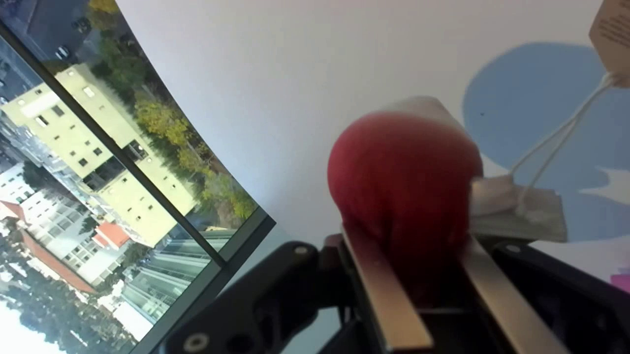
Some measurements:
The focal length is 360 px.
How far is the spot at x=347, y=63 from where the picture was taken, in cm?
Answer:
27.7 cm
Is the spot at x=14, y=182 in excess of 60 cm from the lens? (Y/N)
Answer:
Y
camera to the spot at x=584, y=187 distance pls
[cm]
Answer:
23.1 cm
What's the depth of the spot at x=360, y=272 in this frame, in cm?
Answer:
10.2 cm
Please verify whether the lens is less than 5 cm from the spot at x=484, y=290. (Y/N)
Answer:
N
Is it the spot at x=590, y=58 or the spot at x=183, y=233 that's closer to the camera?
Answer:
the spot at x=590, y=58
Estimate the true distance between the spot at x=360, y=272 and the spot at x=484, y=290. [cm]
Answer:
3.2 cm
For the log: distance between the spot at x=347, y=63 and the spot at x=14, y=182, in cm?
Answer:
172.1 cm
